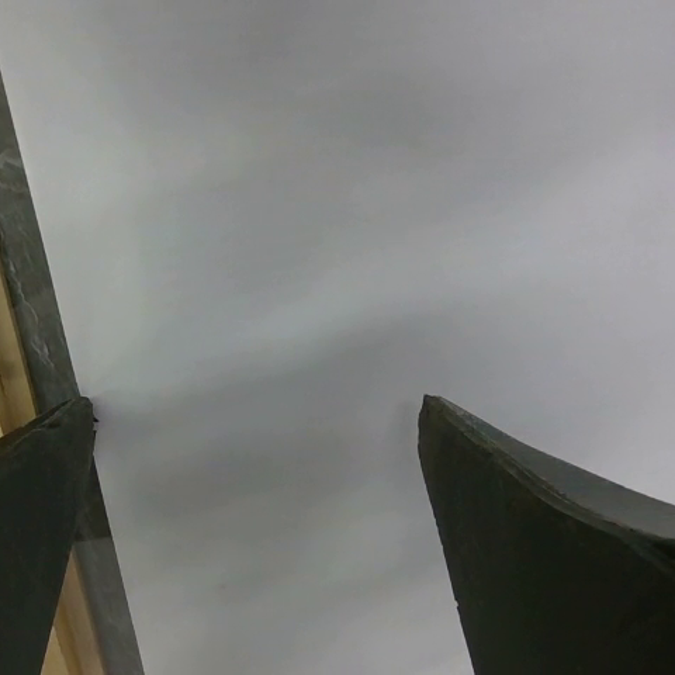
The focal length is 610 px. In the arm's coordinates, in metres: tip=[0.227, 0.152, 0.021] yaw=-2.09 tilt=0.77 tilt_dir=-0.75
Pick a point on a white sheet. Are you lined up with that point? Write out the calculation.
White sheet: pixel (499, 204)
Where the gripper would land, going straight down: (242, 396)
Error right in the image ≈ 0.073 m
Error up in the image ≈ 0.052 m
Image right, in the arm's axes = (cos(yaw), sin(yaw)) = (cos(-2.09), sin(-2.09)) = (-0.496, -0.868)
Image up, in the arm's axes = (-sin(yaw), cos(yaw)) = (0.868, -0.496)
Move = error right * image right + error up * image up = 0.073 * (-0.496, -0.868) + 0.052 * (0.868, -0.496) = (0.009, -0.089) m
Goal = tip + move = (0.227, 0.152) + (0.009, -0.089) = (0.236, 0.063) m
Length of the move = sqrt(0.009^2 + (-0.089)^2) = 0.089 m
Lined up (within 0.02 m)? 0.089 >= 0.02, so no
